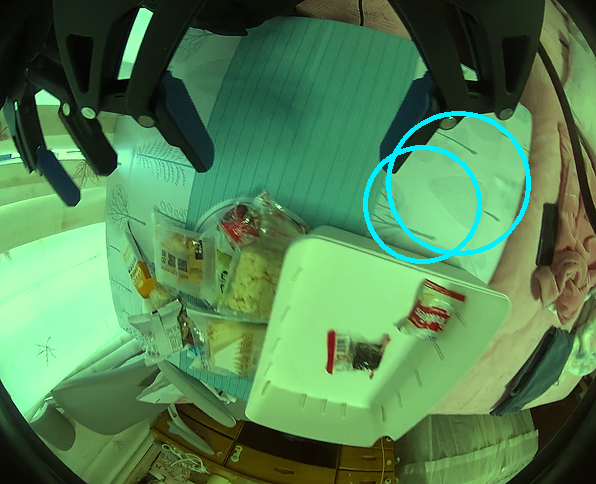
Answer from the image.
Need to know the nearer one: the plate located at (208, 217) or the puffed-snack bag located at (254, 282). the puffed-snack bag
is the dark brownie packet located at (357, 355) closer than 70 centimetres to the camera yes
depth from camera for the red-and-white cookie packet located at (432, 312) 24.2 centimetres
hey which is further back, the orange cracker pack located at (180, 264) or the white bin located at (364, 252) the orange cracker pack
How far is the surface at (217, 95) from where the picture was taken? 24.9 centimetres
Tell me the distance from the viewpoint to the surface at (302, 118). 23.9 centimetres
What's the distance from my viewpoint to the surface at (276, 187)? 26.3 centimetres
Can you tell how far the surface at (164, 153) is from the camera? 28.3 centimetres
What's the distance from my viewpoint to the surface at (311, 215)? 26.3 centimetres
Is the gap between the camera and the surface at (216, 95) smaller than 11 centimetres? no
